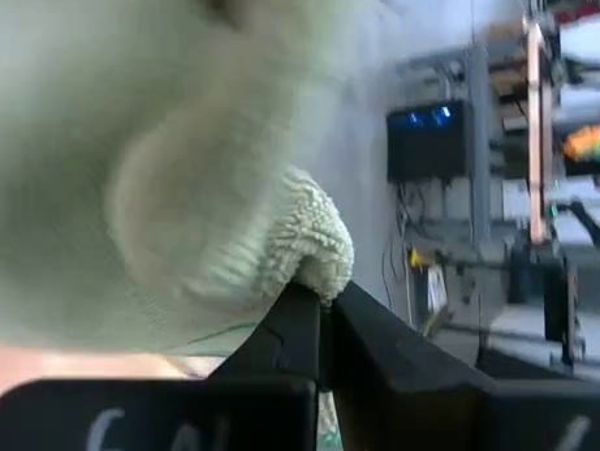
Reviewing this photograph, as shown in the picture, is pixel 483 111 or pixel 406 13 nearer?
pixel 483 111

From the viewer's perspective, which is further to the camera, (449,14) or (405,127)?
(449,14)

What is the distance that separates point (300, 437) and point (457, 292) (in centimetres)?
416.6

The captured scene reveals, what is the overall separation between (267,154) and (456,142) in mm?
2908

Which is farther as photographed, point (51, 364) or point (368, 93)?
point (368, 93)

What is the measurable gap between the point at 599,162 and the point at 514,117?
0.606 m

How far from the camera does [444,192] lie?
10.718ft

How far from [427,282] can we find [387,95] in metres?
1.431

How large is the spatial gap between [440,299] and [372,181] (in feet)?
4.178

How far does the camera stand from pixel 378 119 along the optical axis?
289.3 centimetres

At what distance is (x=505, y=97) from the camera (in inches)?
123.99

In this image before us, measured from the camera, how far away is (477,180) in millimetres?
2844

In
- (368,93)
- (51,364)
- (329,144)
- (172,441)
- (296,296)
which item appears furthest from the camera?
(368,93)

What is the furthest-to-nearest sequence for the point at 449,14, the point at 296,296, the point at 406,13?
the point at 449,14 > the point at 406,13 > the point at 296,296

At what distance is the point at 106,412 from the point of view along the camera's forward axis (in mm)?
33

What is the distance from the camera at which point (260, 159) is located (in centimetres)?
11.2

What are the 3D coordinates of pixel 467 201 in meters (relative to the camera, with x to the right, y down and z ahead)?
(1.237, -0.179, 3.222)

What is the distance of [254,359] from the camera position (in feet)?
0.206

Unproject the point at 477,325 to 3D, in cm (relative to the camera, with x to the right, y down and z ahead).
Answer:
(161.7, 91.4, 398.8)

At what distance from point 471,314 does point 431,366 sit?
14.148ft

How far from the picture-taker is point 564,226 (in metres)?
2.905

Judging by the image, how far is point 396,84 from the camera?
123.66 inches

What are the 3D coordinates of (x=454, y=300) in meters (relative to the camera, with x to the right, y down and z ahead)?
(1.379, 0.670, 3.883)
